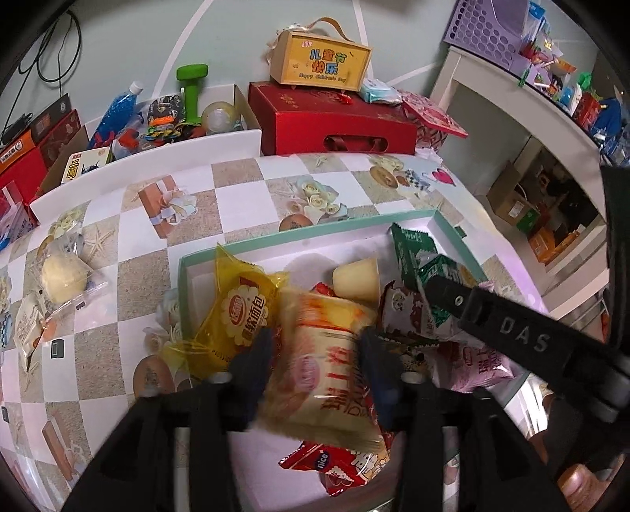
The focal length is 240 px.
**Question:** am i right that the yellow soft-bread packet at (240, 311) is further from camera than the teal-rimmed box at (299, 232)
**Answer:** no

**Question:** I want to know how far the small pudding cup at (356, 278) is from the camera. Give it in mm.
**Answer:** roughly 193 millimeters

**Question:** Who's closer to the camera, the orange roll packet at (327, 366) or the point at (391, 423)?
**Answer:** the point at (391, 423)

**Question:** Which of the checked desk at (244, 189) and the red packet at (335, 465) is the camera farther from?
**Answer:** the checked desk

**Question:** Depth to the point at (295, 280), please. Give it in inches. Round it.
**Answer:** roughly 9 inches

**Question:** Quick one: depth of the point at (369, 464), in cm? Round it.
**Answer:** roughly 10 centimeters

